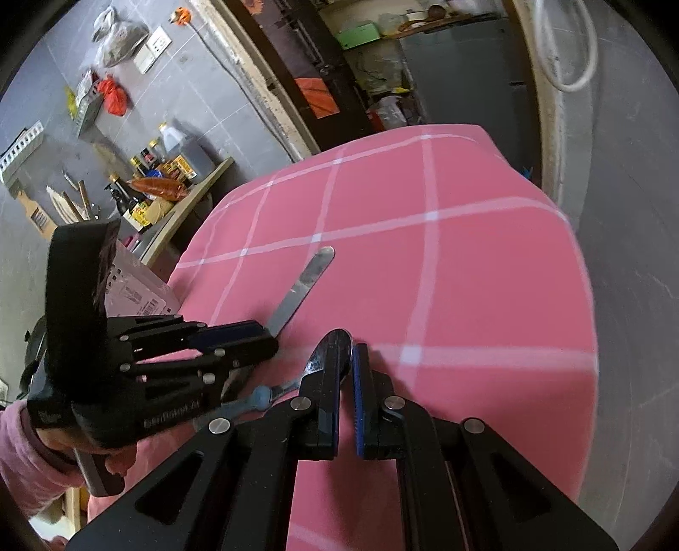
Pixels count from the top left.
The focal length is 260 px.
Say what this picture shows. Two black grippers are working with metal utensils on a pink-covered table in a cluttered kitchen area.
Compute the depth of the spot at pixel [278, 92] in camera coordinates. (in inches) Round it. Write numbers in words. twenty-two inches
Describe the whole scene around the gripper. A black gripper reaches over a rounded surface covered in pink cloth with pale crossing lines, where metal utensils lie. A second black gripper, held by a hand, comes in from the left. Behind are grey tiled walls, a shelf crowded with bottles, hanging bags and an open doorway.
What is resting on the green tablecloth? The tablecloth is pink with pale lines, not green, and metal utensils are resting on it.
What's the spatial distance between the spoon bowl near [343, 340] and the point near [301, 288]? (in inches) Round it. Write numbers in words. three inches
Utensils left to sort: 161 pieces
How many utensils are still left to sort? 161 pieces
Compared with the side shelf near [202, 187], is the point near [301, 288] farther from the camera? no
